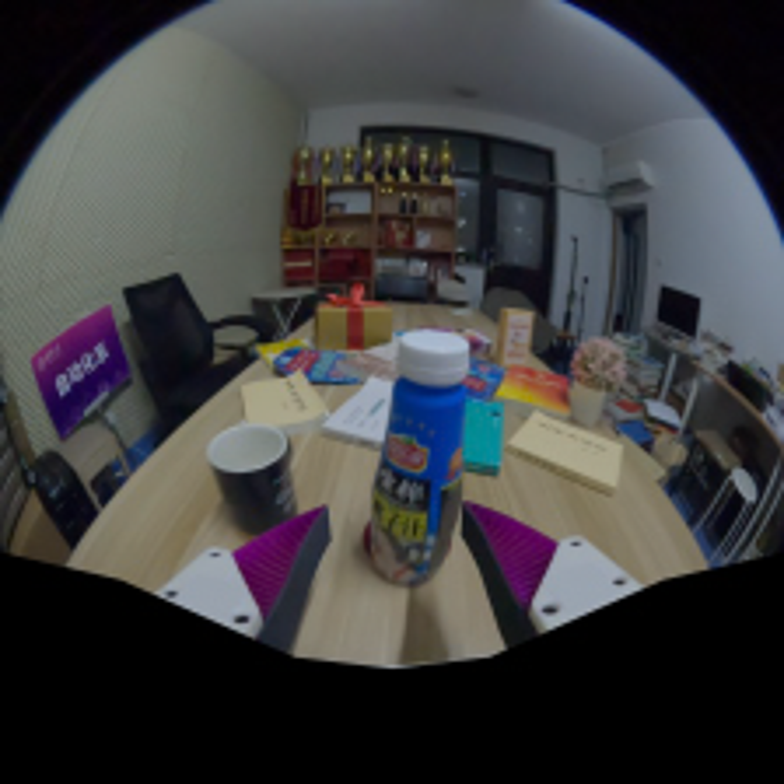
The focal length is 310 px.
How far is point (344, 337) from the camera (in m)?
0.793
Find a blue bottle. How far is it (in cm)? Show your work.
Location: (418, 488)
Opposite edges: (382, 454), (459, 460)
Span in the image = √((459 - 382)² + (460 - 454)²) = 77 px
True span ≈ 4.8 cm
Distance = focal length × true span / span in the image = 310 × 4.8 / 77 = 19.3 cm
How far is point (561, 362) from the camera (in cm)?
331.2
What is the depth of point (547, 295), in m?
3.322
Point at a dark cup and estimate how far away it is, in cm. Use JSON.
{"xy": [264, 491], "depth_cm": 24.2}
